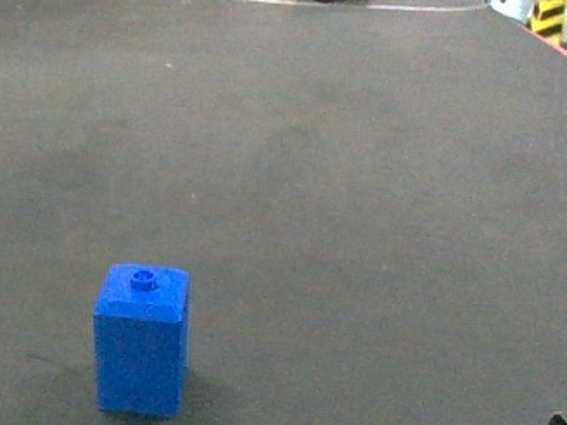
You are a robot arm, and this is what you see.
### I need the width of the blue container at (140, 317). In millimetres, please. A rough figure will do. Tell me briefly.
Approximately 47 mm.

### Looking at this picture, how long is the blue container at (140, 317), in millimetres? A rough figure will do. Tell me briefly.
83 mm, roughly.

